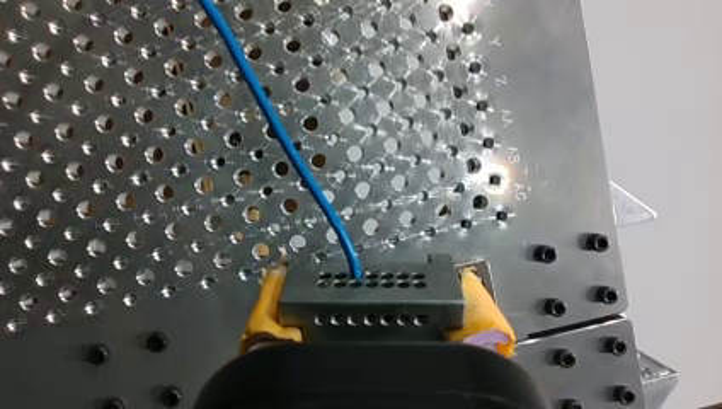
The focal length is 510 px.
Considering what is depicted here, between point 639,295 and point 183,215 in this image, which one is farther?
point 639,295

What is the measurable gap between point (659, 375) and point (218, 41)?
32.1cm

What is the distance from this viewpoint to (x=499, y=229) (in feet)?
0.914

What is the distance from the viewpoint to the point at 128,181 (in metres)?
0.261

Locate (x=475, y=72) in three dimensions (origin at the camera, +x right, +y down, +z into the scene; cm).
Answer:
(5.9, -7.7, 27.0)

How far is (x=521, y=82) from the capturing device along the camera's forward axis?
272mm

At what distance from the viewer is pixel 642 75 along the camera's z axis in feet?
1.020

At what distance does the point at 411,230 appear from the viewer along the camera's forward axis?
27.5cm

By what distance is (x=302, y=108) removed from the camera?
0.866ft

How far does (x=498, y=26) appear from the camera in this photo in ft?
0.879

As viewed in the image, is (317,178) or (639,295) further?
(639,295)

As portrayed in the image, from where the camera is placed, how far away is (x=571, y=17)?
0.271 metres

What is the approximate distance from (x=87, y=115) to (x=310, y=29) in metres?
0.119

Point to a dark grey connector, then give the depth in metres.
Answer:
(372,307), 0.112 metres

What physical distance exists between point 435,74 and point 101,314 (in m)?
0.214

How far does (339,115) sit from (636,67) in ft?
0.608

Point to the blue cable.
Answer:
[285, 142]

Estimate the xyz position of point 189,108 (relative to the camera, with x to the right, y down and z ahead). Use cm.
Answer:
(-8.8, -5.6, 26.2)
